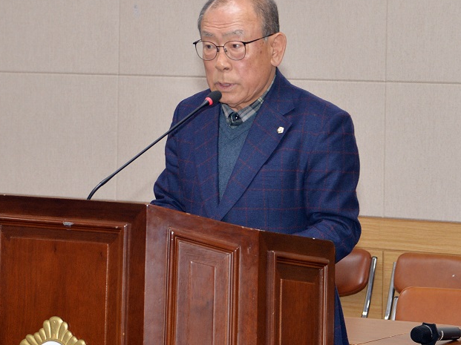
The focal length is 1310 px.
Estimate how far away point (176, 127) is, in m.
2.92
